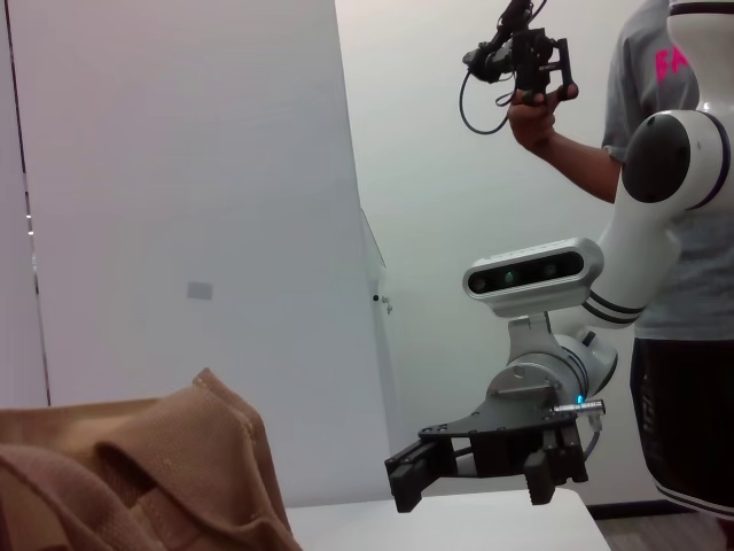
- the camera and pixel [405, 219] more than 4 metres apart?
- no
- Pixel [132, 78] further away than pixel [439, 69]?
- no
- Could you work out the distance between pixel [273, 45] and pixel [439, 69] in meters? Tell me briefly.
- The distance is about 1.446 metres.
